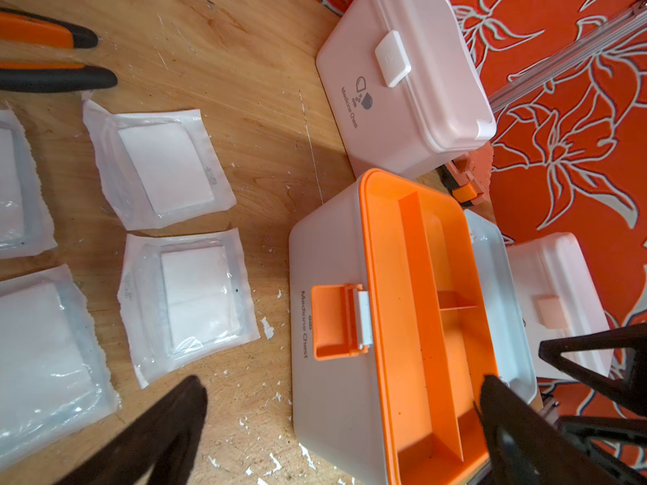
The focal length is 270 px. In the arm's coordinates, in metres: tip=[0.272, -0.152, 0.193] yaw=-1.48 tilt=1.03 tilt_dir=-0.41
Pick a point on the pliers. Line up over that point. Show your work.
Pliers: at (62, 78)
Going straight down, the gripper lands at: (207, 367)
Error right in the picture ≈ -0.137 m
Error up in the picture ≈ 0.186 m
Picture right, in the arm's axes = (cos(yaw), sin(yaw)) = (cos(-1.48), sin(-1.48)) = (0.091, -0.996)
Picture up, in the arm's axes = (-sin(yaw), cos(yaw)) = (0.996, 0.091)
Move = error right × picture right + error up × picture up = -0.137 × (0.091, -0.996) + 0.186 × (0.996, 0.091) = (0.173, 0.153) m
Goal = tip + move = (0.272, -0.152) + (0.173, 0.153) = (0.445, 0.001) m
Distance to move = √(0.173² + 0.153²) = 0.231 m
Lined up to begin with (within 0.02 m)? 0.231 ≥ 0.02, so no
